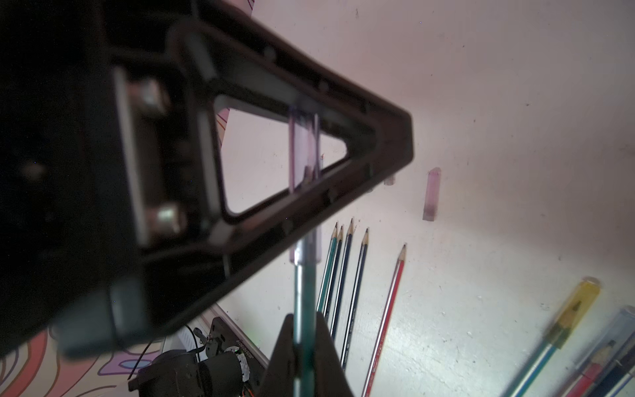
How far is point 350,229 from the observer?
28.0cm

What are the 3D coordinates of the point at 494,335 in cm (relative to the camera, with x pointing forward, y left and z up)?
(18.4, -15.5, -10.6)

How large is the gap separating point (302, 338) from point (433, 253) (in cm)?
19.3

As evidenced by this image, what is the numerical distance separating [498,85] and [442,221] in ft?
0.430

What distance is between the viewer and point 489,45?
22.0 cm

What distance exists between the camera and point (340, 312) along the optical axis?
27.2 centimetres

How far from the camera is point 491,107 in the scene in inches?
8.31

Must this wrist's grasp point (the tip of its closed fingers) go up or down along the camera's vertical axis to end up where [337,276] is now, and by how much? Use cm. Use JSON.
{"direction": "down", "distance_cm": 4.1}

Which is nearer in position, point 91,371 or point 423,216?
point 423,216

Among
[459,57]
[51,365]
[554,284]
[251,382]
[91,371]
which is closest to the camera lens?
[554,284]

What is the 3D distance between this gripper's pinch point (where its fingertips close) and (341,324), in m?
0.199

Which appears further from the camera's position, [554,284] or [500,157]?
[500,157]

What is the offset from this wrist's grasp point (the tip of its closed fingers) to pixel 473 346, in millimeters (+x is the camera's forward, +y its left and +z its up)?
(95, -142, -68)

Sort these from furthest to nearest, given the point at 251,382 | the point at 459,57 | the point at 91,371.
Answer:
the point at 91,371
the point at 251,382
the point at 459,57

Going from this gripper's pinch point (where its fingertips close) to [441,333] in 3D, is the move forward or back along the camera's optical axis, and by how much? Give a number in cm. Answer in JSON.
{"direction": "forward", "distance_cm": 11.1}

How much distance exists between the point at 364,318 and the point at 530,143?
220 millimetres

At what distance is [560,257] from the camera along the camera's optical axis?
168 millimetres

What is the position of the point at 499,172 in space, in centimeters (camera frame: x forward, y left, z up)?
(19.9, -17.3, 2.2)

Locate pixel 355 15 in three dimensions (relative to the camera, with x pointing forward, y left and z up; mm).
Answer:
(336, -74, 259)

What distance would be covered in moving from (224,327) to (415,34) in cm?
50.6

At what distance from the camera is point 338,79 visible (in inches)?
2.83

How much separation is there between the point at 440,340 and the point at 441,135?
0.188 metres

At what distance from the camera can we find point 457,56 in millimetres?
237

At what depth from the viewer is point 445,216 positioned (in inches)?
8.63

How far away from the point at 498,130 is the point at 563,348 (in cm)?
16.6

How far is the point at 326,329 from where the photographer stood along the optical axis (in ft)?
0.269

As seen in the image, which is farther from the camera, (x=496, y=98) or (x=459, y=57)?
(x=459, y=57)
